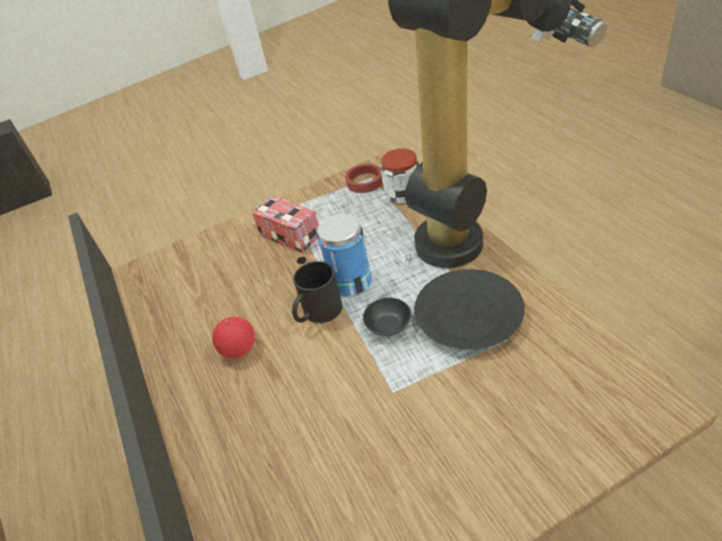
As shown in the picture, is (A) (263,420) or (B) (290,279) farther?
(B) (290,279)

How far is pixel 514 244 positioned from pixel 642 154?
0.763 meters

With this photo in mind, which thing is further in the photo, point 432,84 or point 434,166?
point 434,166

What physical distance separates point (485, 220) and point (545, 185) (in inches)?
12.67

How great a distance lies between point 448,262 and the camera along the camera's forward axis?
115.5 centimetres

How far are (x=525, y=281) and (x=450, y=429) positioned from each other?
355 mm

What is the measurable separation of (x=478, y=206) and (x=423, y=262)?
16.6 cm

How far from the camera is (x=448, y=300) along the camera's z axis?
43.30 inches

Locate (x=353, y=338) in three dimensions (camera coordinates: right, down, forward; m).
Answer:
(-0.014, 0.127, 1.074)

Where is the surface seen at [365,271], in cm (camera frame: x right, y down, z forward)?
(0.8, 0.3, 112.7)

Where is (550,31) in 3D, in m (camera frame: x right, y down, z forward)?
(0.373, -0.473, 1.135)

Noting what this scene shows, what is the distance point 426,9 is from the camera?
848mm

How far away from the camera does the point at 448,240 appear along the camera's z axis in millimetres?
1153

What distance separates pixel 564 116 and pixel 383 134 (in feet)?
2.783

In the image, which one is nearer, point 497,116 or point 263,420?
point 263,420

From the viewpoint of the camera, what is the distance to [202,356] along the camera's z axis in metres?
1.098

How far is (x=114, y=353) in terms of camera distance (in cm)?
91.5

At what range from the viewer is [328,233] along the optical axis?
1072mm

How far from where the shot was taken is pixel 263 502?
0.866 metres

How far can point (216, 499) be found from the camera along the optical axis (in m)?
0.881

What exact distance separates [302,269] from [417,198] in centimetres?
26.0

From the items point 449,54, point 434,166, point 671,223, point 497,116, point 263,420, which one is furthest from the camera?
point 497,116

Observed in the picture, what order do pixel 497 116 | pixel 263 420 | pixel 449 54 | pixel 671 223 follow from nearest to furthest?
pixel 449 54 → pixel 263 420 → pixel 671 223 → pixel 497 116
